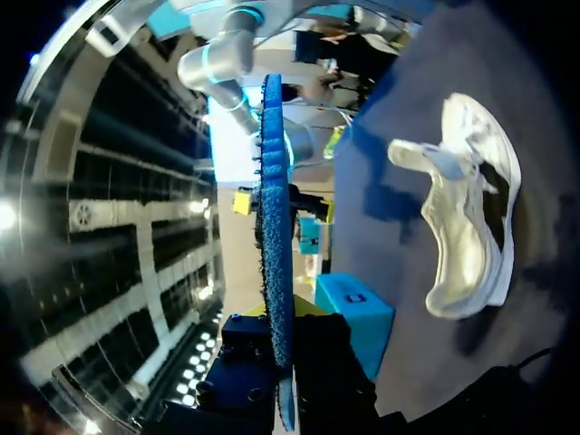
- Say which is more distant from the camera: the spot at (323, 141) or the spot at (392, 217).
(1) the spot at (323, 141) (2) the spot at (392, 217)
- (1) the spot at (323, 141)
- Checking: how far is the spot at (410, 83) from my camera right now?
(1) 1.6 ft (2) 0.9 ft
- (2) 0.9 ft
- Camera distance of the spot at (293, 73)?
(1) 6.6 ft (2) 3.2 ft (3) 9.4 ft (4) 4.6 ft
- (1) 6.6 ft
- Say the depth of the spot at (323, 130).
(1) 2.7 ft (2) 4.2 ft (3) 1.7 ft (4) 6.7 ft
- (4) 6.7 ft
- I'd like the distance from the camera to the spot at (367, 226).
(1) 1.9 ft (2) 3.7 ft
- (1) 1.9 ft
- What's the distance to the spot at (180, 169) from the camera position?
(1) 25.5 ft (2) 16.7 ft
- (2) 16.7 ft
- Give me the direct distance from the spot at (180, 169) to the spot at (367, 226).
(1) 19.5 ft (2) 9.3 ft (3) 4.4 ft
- (1) 19.5 ft
